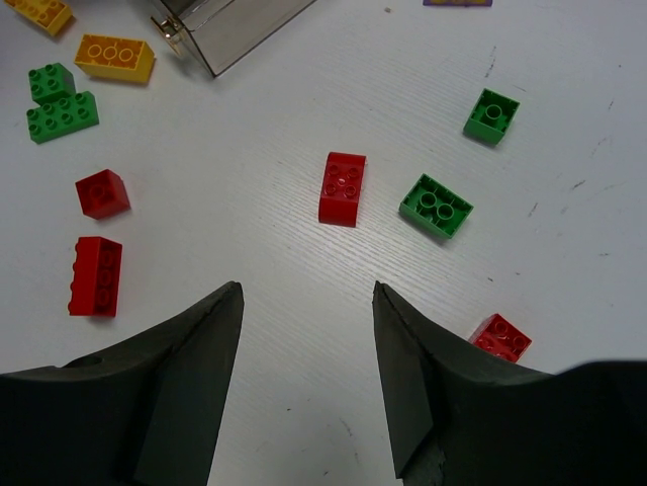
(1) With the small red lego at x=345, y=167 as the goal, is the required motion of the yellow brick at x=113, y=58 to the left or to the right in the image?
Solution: right
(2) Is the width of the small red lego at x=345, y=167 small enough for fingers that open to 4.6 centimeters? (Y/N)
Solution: Y
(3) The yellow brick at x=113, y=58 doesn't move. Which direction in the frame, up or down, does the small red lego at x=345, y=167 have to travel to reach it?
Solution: up
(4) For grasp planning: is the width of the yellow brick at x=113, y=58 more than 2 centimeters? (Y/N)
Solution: Y
